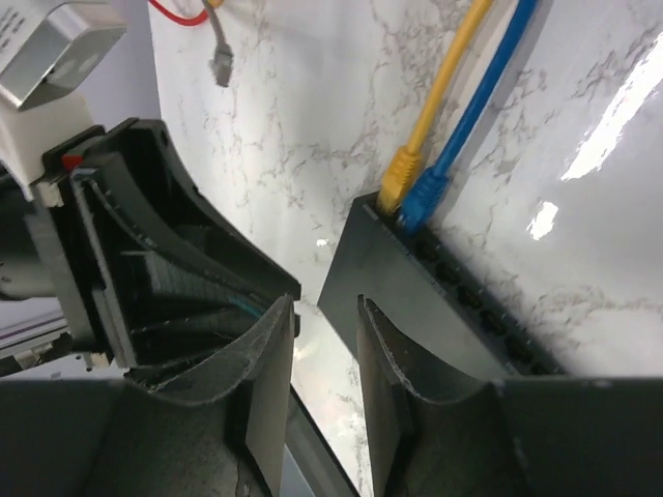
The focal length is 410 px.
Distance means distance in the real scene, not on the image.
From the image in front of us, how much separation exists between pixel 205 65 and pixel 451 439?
0.407 metres

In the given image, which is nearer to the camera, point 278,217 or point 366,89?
point 366,89

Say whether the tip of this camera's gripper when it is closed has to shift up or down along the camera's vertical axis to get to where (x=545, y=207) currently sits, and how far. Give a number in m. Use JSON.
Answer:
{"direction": "up", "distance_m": 0.037}

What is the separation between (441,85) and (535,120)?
0.038 meters

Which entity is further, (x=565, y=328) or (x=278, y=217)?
(x=278, y=217)

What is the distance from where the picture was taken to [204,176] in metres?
0.486

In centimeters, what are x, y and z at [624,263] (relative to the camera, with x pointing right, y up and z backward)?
(10.0, -0.5, -13.6)

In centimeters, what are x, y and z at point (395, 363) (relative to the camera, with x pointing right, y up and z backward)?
(1.4, -2.4, -8.5)

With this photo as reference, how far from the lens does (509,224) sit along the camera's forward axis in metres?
0.168

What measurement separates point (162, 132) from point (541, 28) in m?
0.171

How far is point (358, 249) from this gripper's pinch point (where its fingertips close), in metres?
0.075

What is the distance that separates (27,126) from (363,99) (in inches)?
5.95

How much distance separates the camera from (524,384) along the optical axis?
0.112 feet

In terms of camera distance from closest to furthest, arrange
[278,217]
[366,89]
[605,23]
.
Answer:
[605,23] < [366,89] < [278,217]

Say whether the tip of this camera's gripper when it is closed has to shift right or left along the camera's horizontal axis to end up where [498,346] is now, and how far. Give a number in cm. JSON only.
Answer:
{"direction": "right", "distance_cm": 7.1}

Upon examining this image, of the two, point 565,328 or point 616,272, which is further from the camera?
point 565,328

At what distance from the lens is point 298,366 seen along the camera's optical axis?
16.54 inches

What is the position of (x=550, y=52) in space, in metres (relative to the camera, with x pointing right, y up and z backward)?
(0.074, 0.066, -0.135)

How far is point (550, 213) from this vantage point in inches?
5.99

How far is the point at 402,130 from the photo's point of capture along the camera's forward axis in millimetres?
201

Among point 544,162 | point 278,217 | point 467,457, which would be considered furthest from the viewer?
point 278,217

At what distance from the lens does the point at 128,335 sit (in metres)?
0.180

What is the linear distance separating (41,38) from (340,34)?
13.9 cm

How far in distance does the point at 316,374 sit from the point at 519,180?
0.285 metres

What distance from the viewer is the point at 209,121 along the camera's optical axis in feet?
1.367

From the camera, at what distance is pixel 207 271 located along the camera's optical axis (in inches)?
7.17

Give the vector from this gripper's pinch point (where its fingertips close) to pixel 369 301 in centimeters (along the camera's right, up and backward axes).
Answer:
(1.5, 0.3, 1.1)
